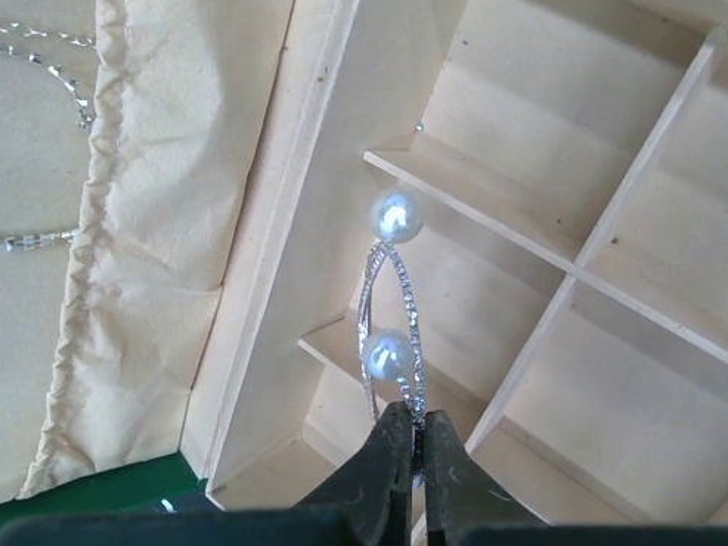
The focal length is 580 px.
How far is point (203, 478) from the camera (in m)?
0.240
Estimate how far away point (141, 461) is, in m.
0.236
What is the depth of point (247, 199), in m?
0.189
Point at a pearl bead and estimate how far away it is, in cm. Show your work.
Pixel: (395, 213)
Edge pixels: (372, 227), (420, 208)
Apparent span = √((420 − 372)² + (227 − 208)²) = 52 px
Real span ≈ 1.4 cm
Depth = focal length × real span ÷ apparent span = 580 × 1.4 ÷ 52 = 15.6 cm
